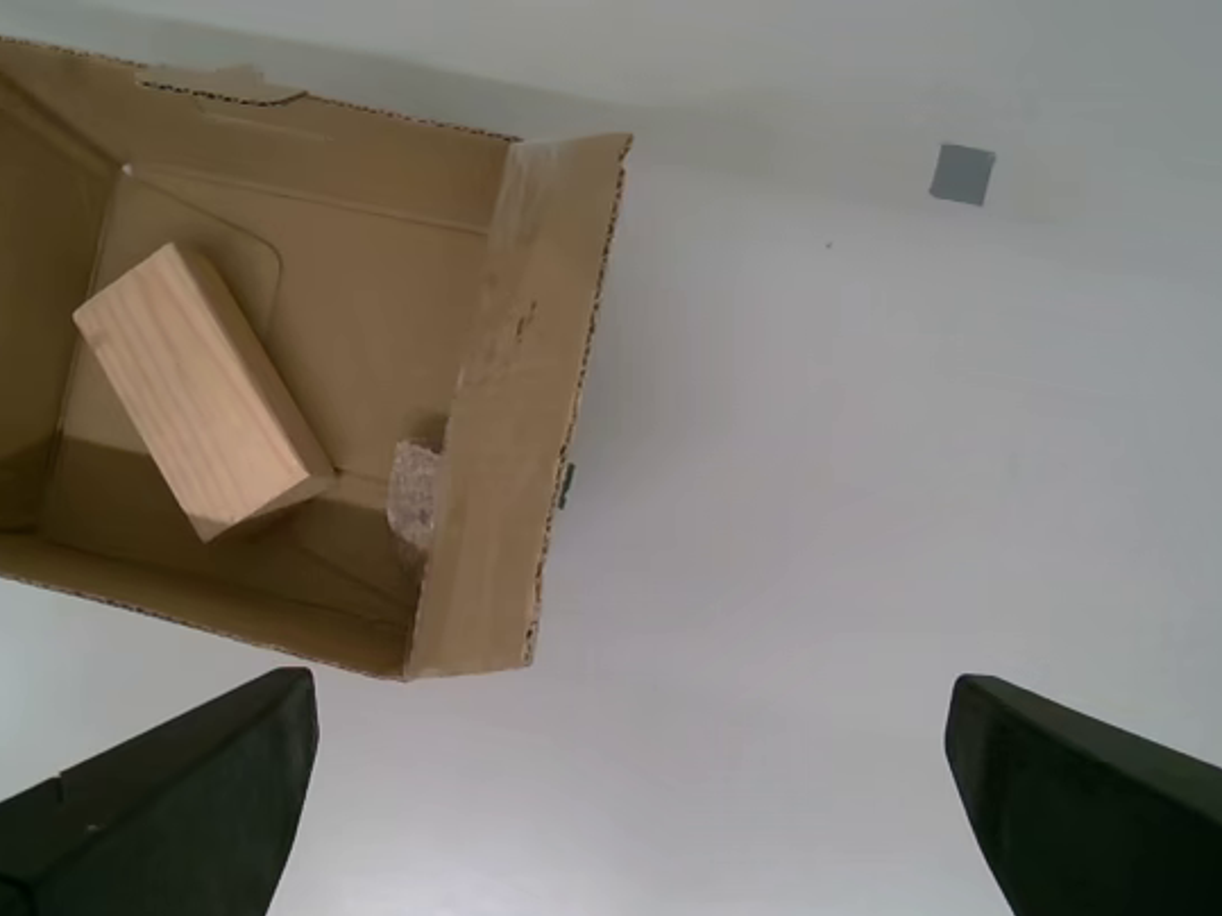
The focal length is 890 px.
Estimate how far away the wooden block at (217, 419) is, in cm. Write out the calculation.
Real size ~ 12.9 cm
Edge pixels: (131, 271), (271, 512)
Size in the image = sqrt((271 - 131)**2 + (512 - 271)**2) = 279 px
Depth = focal length * real size / size in the image = 890 * 12.9 / 279 = 41.2 cm
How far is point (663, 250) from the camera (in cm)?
42.5
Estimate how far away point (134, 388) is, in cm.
40.4
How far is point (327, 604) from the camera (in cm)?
43.3
